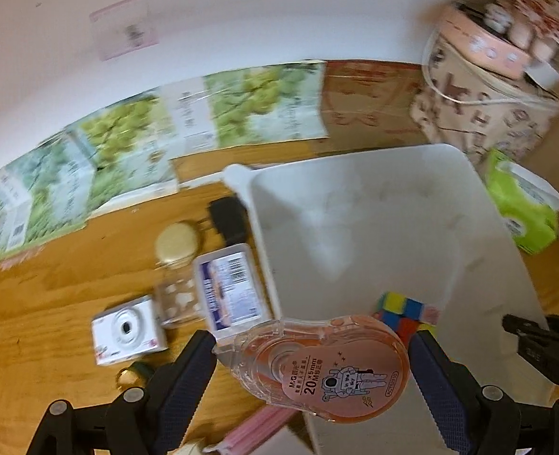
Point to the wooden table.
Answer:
(33, 328)

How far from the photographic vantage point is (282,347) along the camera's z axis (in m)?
0.100

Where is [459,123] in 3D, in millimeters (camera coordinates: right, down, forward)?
(233, -145, 318)

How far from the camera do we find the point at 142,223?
35.1cm

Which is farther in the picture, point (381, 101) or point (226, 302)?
point (381, 101)

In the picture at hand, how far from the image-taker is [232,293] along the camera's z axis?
267mm

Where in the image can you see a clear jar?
(179, 271)

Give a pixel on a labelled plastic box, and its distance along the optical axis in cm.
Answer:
(230, 290), 26.8 cm

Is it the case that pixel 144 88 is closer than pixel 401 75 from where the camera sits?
Yes

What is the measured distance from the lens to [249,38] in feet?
0.987

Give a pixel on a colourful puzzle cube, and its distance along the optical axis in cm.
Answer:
(404, 314), 22.6 cm

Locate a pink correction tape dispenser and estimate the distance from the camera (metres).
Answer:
[323,369], 0.094 metres

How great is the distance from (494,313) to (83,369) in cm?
48.4

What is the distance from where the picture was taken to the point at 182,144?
0.410 m

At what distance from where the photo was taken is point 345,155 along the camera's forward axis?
274 millimetres

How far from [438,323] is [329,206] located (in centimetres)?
18.1

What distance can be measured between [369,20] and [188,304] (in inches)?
15.92

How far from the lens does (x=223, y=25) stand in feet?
0.914

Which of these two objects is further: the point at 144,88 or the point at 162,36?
the point at 144,88

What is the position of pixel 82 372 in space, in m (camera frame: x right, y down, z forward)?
(-0.241, 0.162, 0.257)

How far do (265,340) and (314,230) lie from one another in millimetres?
235

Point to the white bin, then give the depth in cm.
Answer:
(356,214), 33.8 cm

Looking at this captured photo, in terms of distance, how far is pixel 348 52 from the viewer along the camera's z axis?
0.337 m
